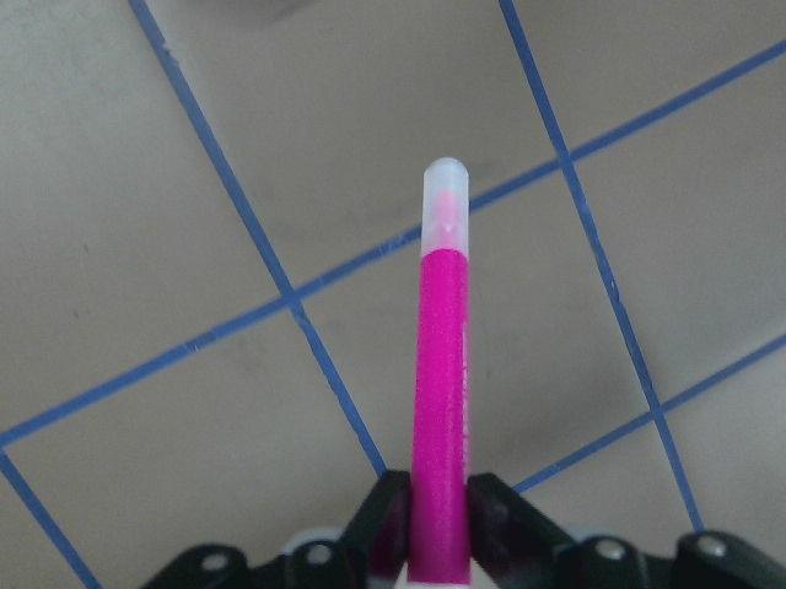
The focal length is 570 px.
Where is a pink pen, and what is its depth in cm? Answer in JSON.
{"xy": [440, 442], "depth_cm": 15.7}
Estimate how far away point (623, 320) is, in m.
0.485
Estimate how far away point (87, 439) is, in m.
0.423
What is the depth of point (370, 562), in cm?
11.1
